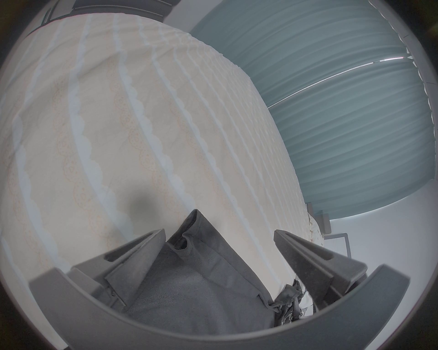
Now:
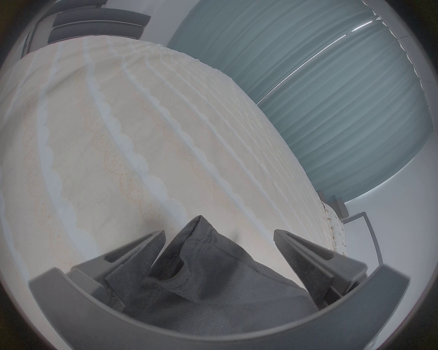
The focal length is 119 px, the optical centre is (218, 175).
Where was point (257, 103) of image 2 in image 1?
[269, 107]
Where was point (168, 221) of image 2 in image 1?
[183, 210]
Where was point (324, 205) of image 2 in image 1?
[310, 217]
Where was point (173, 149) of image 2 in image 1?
[192, 153]
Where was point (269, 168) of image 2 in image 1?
[265, 176]
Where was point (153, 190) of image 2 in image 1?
[175, 186]
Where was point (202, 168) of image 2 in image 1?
[211, 171]
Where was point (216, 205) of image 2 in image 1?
[217, 202]
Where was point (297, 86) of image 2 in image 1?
[311, 100]
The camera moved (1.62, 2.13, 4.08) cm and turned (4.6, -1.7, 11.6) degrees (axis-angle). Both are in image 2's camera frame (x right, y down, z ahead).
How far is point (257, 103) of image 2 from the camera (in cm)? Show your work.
Same point in image 1: (269, 107)
Lens distortion: too large to triangulate
Estimated depth: about 113.3 cm
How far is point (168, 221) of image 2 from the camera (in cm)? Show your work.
Same point in image 1: (183, 210)
Lens distortion: too large to triangulate
Estimated depth: about 9.8 cm
